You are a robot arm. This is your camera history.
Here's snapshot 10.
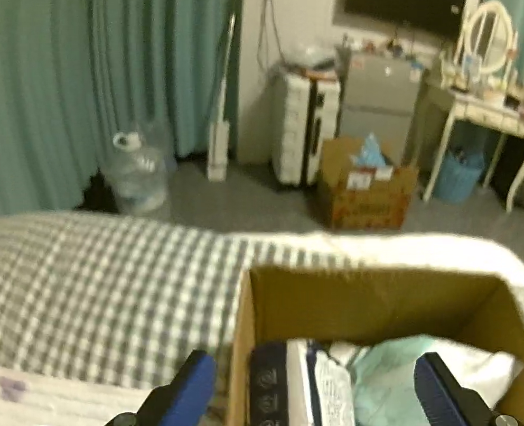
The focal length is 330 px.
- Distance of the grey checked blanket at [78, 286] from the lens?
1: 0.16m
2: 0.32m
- 2
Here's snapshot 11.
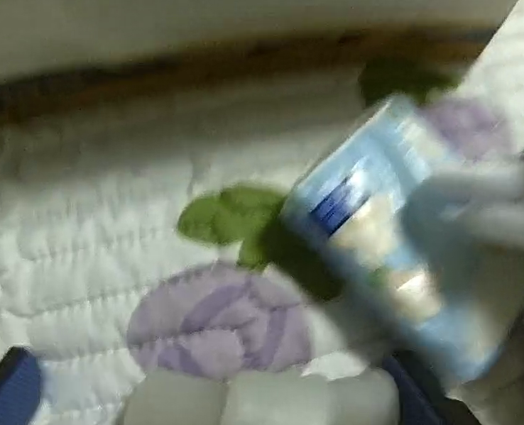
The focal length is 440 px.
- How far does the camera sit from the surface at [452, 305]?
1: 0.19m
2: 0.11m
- 2
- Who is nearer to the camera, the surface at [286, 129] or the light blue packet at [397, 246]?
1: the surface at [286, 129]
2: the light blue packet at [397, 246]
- 2
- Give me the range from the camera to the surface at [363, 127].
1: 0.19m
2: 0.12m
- 2
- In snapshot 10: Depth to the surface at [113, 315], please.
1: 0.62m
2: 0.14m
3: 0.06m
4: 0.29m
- 4
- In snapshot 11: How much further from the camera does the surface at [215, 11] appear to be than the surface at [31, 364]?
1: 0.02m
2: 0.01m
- 1
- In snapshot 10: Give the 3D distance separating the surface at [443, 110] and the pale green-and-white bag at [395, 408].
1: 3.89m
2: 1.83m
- 2
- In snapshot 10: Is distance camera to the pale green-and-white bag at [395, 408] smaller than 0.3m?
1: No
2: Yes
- 2
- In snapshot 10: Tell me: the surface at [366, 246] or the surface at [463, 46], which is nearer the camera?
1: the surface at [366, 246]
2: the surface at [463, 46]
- 1
